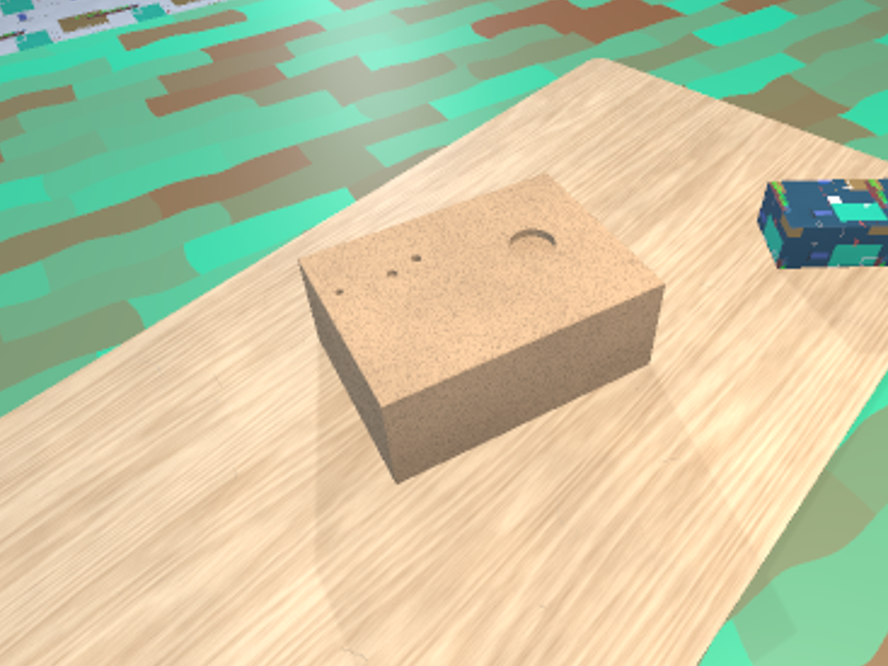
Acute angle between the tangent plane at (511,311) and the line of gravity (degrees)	90
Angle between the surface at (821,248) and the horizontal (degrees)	90
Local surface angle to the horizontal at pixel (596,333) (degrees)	90
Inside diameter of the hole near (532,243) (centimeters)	2.5
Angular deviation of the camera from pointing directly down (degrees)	43
